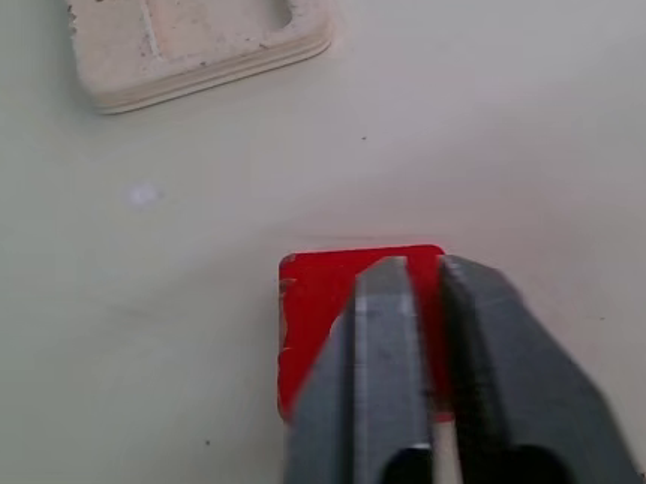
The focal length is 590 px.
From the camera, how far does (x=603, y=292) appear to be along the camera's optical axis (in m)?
0.112

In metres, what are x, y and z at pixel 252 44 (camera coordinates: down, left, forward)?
(-0.050, 0.018, 0.151)

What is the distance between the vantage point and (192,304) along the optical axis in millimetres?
125

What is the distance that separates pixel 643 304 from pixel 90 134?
131 mm

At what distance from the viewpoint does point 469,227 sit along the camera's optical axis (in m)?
0.123

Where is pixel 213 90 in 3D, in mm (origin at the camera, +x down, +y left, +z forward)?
(-37, 27, 148)

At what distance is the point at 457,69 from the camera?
0.143 m

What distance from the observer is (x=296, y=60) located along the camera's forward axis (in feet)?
0.487

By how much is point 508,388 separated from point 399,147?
3.18 inches

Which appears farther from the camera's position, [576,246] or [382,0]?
[382,0]

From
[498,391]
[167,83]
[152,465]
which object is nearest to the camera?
[498,391]

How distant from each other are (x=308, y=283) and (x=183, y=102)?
0.068 metres

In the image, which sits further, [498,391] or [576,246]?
[576,246]

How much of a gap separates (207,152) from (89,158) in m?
0.029

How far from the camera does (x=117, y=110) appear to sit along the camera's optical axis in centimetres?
15.0

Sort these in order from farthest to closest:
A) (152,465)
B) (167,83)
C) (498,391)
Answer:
(167,83) > (152,465) > (498,391)

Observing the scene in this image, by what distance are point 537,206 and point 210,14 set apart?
9.8 cm

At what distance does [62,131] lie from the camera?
5.95 inches

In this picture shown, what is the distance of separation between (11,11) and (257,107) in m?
0.084

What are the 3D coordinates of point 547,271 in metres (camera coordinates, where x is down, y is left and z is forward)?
(0.006, -0.045, 0.116)

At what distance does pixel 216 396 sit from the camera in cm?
11.5

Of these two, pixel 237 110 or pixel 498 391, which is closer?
pixel 498 391

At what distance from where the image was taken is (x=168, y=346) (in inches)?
4.77
